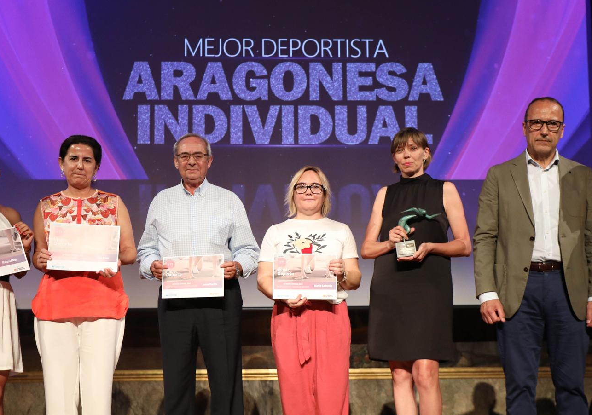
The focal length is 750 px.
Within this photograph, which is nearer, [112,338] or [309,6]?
[112,338]

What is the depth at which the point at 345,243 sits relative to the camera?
3418 mm

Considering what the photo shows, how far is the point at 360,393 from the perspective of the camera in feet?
20.1

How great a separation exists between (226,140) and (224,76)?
54cm

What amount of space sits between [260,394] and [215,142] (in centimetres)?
212

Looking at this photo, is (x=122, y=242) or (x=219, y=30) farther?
(x=219, y=30)

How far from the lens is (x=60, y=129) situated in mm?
6191

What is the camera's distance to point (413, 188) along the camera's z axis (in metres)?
3.45

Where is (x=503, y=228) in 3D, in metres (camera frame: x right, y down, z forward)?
(0.88, 0.09, 3.13)

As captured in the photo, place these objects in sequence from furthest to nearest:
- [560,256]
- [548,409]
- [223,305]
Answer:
[548,409] > [223,305] > [560,256]

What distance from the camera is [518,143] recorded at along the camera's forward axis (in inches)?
241

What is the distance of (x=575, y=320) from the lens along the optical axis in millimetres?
2985

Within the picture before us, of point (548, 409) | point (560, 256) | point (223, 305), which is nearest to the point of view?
point (560, 256)

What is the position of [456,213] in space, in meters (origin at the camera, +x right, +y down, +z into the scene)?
(0.73, 0.03, 3.37)

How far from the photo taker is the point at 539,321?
3.04 meters

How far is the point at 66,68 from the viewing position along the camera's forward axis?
6.28m

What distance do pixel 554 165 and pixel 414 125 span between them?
3.17 m

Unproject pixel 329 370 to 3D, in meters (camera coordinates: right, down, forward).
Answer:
(0.15, 0.73, 3.31)

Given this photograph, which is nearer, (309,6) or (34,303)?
(34,303)

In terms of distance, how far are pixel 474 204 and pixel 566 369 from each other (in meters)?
3.21

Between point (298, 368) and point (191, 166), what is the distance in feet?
3.62

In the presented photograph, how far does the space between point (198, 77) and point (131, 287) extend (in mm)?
1818

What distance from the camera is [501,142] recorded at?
20.1 ft
